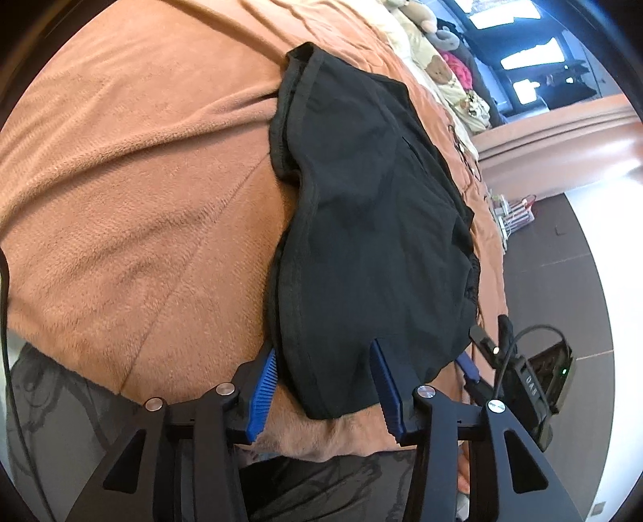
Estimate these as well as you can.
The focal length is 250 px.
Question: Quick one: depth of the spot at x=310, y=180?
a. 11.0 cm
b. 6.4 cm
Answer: a

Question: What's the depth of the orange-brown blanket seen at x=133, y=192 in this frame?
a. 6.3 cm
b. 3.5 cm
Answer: a

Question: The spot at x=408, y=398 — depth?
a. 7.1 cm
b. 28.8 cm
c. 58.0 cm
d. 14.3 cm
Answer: a

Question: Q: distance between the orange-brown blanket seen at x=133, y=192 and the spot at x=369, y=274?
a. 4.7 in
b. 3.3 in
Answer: a

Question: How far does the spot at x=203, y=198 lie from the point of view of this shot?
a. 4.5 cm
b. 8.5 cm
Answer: b

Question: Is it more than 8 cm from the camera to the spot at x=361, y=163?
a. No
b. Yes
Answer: b

